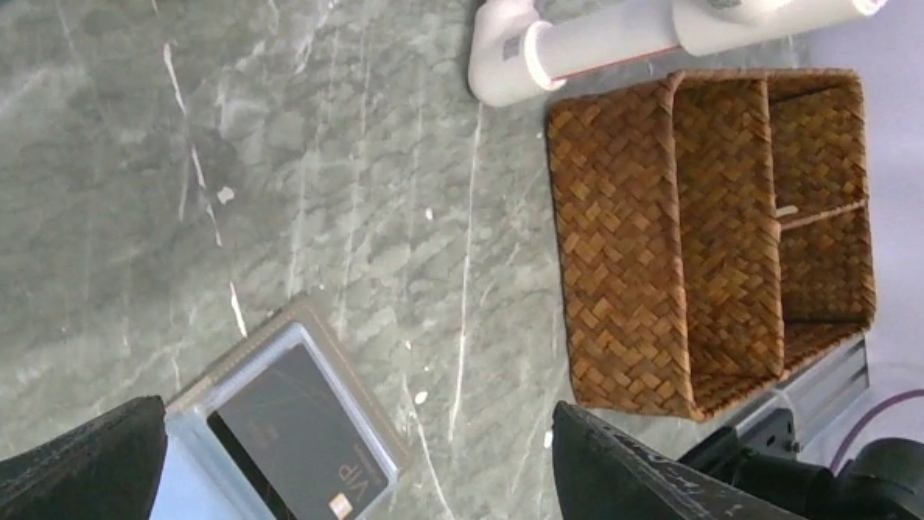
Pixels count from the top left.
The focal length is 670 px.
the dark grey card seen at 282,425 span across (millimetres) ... 53
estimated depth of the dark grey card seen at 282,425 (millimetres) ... 290
